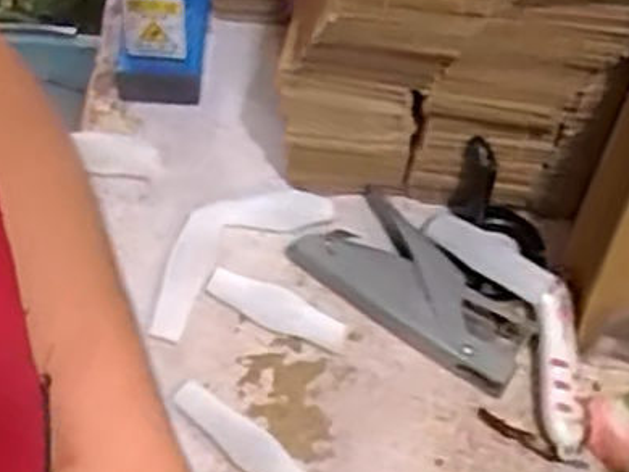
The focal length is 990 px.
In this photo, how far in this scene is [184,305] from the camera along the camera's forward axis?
2.021ft

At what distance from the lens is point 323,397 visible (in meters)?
0.592

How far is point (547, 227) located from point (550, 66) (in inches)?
6.17

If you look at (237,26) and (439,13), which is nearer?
(439,13)

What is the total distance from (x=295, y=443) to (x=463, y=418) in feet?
0.331

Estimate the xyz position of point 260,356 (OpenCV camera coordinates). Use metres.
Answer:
(-0.033, 0.073, 0.603)

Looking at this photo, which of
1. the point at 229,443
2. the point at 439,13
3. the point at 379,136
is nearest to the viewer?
the point at 439,13

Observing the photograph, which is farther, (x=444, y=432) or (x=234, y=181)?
(x=234, y=181)

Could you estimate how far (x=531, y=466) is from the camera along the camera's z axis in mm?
578

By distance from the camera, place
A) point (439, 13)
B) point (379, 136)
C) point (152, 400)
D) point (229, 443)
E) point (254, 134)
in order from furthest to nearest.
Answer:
point (254, 134)
point (379, 136)
point (229, 443)
point (439, 13)
point (152, 400)

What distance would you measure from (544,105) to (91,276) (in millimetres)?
308

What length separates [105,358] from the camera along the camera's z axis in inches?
14.93

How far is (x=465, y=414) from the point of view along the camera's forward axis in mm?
595

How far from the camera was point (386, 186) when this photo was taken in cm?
66.9

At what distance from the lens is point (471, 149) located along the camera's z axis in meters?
0.614

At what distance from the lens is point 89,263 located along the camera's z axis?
0.388 meters

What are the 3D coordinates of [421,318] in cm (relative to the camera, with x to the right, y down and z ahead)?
(6.4, 4.9, 59.6)

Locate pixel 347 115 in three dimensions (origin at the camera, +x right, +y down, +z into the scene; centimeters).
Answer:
(2.0, -7.3, 60.0)

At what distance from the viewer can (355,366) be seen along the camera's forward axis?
608 mm

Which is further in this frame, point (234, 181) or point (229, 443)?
point (234, 181)

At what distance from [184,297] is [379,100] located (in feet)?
0.563

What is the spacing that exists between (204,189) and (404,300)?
155mm

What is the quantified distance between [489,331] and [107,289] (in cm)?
29.4
